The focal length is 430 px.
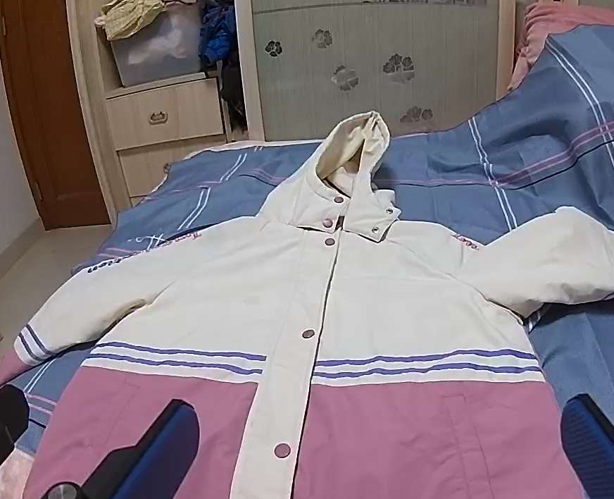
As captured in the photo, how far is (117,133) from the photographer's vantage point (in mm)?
1443

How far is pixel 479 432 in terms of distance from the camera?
343 mm

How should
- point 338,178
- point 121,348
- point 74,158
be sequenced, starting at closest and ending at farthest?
1. point 121,348
2. point 338,178
3. point 74,158

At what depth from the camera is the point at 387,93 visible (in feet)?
4.076

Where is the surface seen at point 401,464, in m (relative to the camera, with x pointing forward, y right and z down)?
(0.331, 0.075, 0.182)

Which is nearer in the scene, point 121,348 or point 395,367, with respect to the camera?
point 395,367

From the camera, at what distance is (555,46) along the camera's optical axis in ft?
2.570

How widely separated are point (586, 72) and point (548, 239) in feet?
1.488

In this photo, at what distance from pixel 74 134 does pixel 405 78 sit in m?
1.641

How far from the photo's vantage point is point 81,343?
52.8 centimetres

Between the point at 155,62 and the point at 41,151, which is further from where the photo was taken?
the point at 41,151

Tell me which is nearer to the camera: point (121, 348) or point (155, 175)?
point (121, 348)

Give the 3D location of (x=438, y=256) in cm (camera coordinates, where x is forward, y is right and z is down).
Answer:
(58.3, 18.1, 0.8)

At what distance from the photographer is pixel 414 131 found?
1291 millimetres

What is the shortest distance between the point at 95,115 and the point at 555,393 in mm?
1537

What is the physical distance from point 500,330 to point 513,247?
0.448 feet

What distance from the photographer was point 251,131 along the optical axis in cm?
133.1

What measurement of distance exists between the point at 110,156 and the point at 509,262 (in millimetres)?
1416

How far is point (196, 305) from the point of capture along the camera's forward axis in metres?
0.553

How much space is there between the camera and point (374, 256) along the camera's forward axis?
604 millimetres

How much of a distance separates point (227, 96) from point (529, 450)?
1.293 meters

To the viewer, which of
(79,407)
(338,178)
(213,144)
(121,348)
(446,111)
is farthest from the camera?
(213,144)

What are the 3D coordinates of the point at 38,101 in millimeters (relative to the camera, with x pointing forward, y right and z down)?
(1853, -1425, -772)
